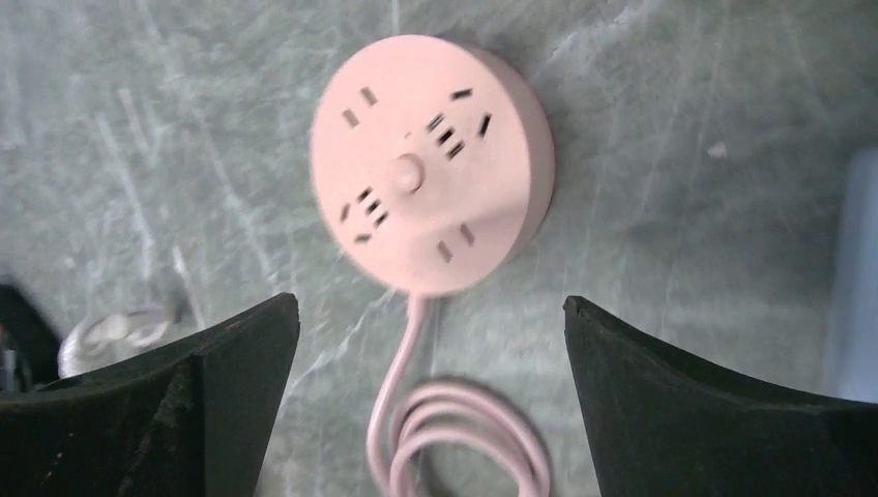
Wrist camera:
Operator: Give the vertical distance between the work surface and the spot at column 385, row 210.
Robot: 29 mm
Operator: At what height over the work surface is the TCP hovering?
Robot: 58 mm
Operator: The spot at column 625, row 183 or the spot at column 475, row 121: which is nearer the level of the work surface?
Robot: the spot at column 625, row 183
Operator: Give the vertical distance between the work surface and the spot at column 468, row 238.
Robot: 29 mm
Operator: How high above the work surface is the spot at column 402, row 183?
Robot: 30 mm
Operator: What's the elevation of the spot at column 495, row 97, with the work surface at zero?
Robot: 28 mm
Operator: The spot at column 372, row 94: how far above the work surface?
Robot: 29 mm
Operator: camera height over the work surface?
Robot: 176 mm
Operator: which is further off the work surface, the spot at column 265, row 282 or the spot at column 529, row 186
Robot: the spot at column 529, row 186
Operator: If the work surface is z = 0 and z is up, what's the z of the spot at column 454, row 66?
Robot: 28 mm
